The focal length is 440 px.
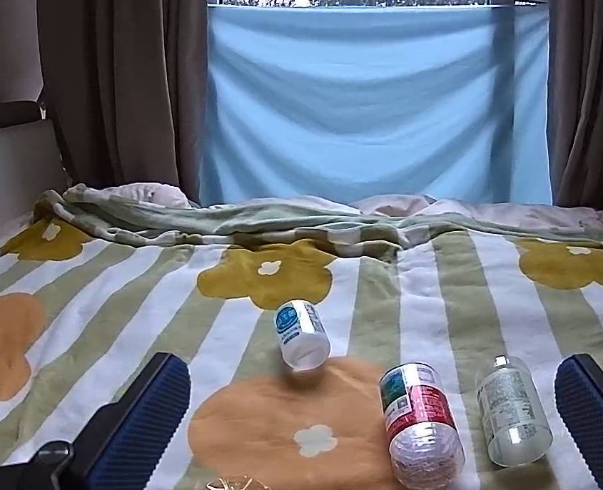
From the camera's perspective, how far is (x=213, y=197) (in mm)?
1409

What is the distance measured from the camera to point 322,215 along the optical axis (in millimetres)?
922

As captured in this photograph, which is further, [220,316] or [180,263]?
[180,263]

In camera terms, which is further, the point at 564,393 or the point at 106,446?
the point at 564,393

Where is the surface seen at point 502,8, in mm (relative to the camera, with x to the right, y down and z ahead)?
(574, -708, 1067)

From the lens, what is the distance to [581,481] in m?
0.296

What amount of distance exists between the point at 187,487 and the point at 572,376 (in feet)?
1.233

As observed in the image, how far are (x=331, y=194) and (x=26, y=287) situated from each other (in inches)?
36.24

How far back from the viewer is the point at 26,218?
38.09 inches

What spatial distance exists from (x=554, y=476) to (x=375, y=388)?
23.4 centimetres

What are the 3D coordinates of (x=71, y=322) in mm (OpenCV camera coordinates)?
(-378, 124, 639)

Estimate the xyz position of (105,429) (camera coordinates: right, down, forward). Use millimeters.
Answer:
(-44, 39, 83)

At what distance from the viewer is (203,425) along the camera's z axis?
45.1 cm

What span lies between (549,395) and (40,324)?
2.422ft

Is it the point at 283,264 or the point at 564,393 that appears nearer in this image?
the point at 564,393

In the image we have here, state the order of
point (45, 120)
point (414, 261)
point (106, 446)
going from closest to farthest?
point (106, 446) < point (414, 261) < point (45, 120)

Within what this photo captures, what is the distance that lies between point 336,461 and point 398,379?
10.3 cm

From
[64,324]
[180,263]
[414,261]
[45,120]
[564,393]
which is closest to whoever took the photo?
[564,393]

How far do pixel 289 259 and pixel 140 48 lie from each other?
0.763 m

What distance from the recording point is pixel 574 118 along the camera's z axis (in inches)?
38.54

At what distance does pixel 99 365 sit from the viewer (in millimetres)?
556

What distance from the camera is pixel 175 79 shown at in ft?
3.813

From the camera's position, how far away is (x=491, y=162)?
4.032ft
